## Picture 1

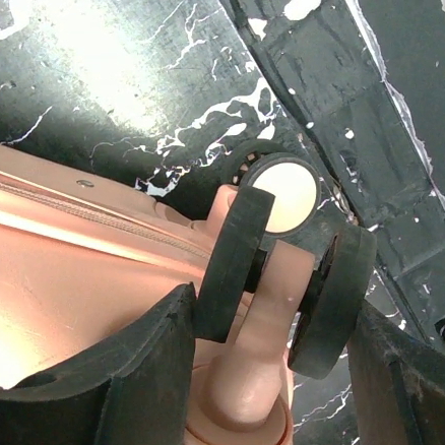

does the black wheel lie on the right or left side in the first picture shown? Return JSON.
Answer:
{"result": "right"}
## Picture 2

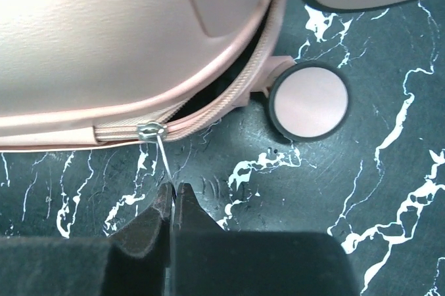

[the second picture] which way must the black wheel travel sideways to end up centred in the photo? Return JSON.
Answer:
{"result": "left"}
